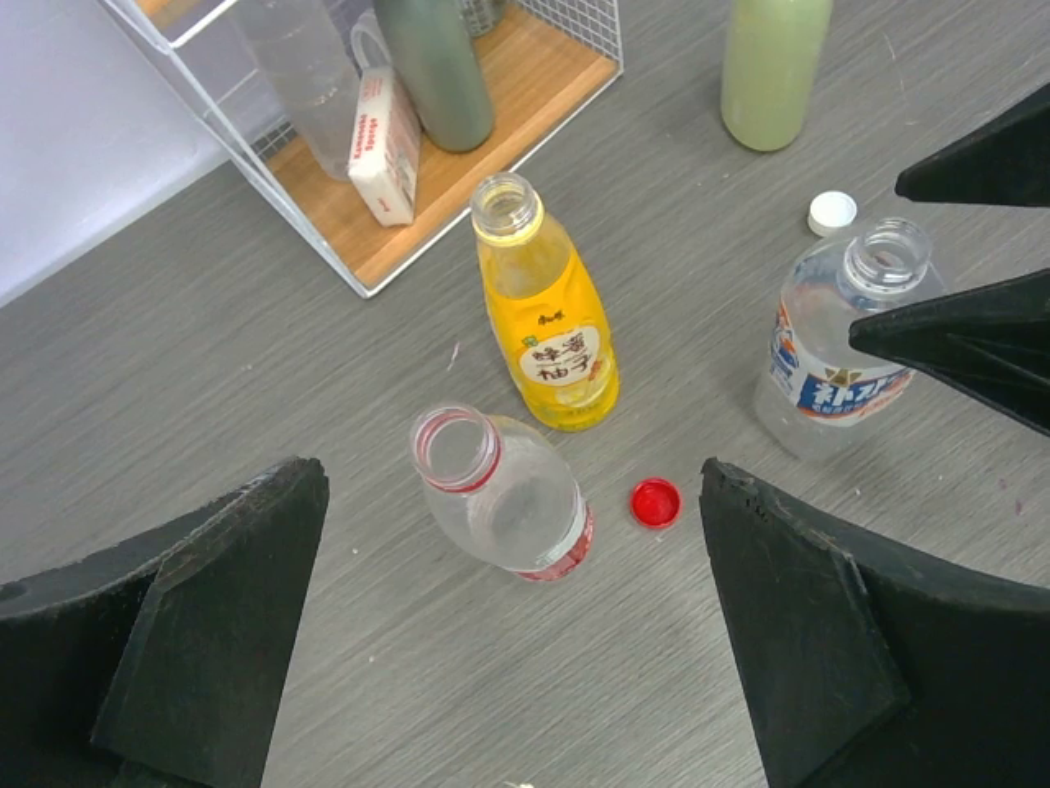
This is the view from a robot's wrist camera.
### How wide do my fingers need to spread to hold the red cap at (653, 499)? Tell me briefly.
It measures about 3.1 cm.

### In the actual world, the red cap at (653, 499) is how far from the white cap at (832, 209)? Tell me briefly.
Best guess: 24.6 cm.

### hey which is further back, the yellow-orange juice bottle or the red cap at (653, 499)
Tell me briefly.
The red cap.

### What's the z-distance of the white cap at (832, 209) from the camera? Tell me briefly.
I'd estimate 45.7 cm.

